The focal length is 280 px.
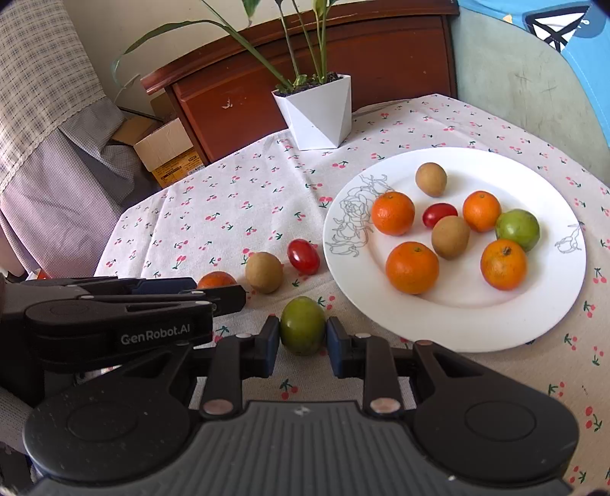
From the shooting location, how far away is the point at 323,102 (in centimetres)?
29.2

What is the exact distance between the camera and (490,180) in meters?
0.202

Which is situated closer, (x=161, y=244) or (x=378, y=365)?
(x=378, y=365)

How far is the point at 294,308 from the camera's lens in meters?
0.140

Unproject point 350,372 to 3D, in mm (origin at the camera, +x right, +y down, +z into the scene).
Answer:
(17, 41, 95)

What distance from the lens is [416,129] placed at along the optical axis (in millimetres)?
314

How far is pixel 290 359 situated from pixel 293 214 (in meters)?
0.136

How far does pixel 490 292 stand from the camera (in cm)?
14.3

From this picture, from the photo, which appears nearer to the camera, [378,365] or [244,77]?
[378,365]

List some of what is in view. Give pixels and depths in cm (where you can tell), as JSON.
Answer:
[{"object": "orange", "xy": [217, 281]}, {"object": "green fruit", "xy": [303, 326], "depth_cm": 13.4}, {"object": "white plate", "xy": [343, 229], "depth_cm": 20.8}]

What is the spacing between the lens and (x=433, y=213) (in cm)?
18.2

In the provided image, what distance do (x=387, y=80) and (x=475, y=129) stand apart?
6.54 inches

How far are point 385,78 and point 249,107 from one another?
0.212 metres

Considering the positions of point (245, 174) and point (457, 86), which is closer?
point (245, 174)

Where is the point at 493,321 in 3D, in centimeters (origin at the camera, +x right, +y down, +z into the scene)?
(10.4, 3.5, 12.6)

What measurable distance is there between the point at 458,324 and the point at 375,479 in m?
0.121

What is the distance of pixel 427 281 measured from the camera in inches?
5.78

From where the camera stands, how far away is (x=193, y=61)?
11.17 inches
